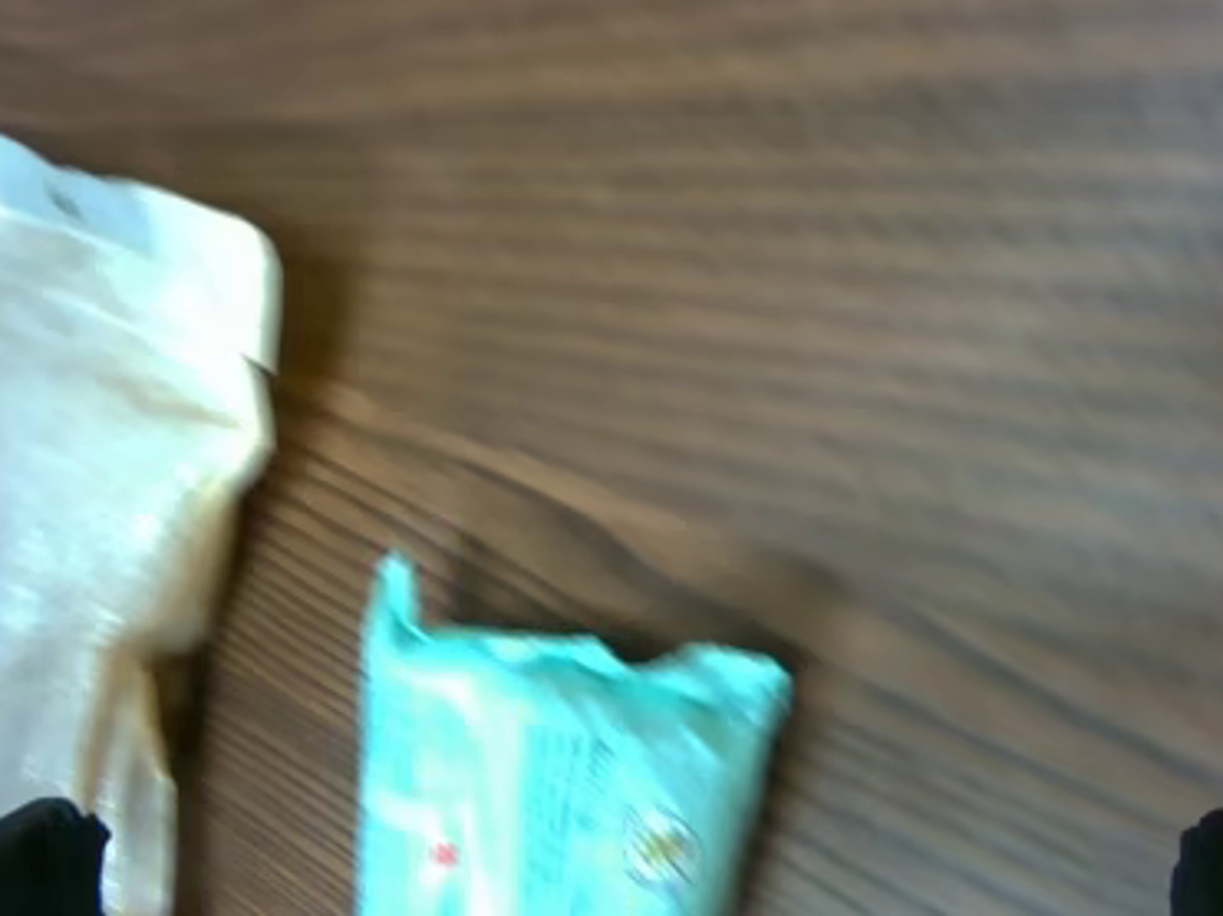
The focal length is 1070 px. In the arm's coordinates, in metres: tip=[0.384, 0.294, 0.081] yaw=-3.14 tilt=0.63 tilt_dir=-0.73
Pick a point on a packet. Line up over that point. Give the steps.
Packet: at (562, 766)
Going straight down, the gripper lands at: (924, 679)
Offset right in the image ~ -0.053 m
Offset up in the image ~ -0.016 m
Image right, in the arm's axes = (cos(yaw), sin(yaw)) = (cos(-3.14), sin(-3.14)) = (-1.000, -0.002)
Image up, in the arm's axes = (-sin(yaw), cos(yaw)) = (0.002, -1.000)
Move = offset right * image right + offset up * image up = -0.053 * (-1.000, -0.002) + (-0.016) * (0.002, -1.000) = (0.053, 0.016) m
Target = tip + move = (0.384, 0.294) + (0.053, 0.016) = (0.437, 0.310) m
Distance to move = sqrt(0.053**2 + 0.016**2) = 0.055 m
Lined up before moving (within 0.02 m)? 0.055 >= 0.02, so no
